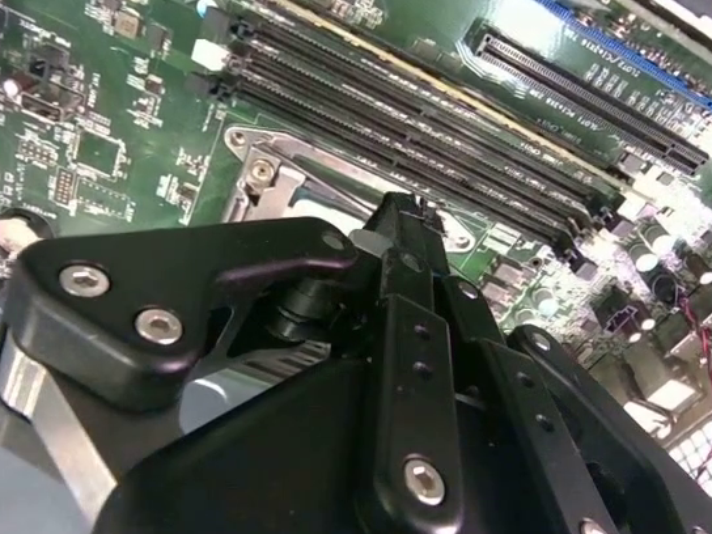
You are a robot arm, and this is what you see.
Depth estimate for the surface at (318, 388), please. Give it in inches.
3.1 inches from the camera.
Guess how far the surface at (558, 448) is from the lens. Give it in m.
That's 0.078 metres.
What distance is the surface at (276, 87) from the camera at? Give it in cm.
That's 17.4 centimetres.
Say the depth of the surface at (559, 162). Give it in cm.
Its depth is about 18.2 centimetres.
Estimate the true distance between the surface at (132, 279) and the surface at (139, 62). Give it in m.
roughly 0.127 metres
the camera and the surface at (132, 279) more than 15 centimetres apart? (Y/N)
N.
